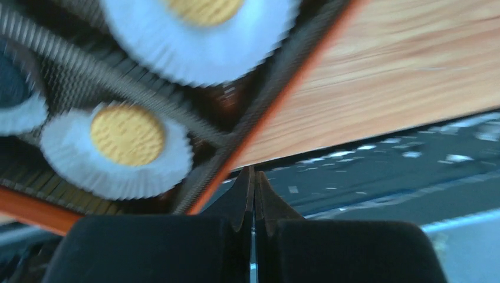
**Question:** What's the actual width across the golden round cookie at <127, 131>? (Unit: centimeters)
**Answer:** ~5.0 cm

